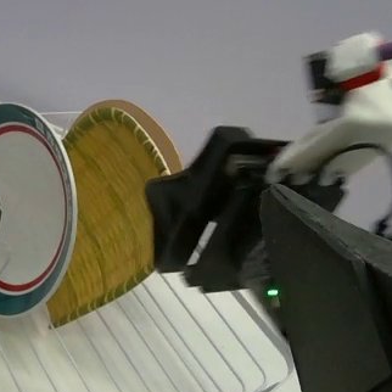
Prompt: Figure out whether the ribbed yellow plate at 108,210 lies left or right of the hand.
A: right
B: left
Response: B

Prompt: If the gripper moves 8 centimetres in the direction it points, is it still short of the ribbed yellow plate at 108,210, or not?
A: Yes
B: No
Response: A

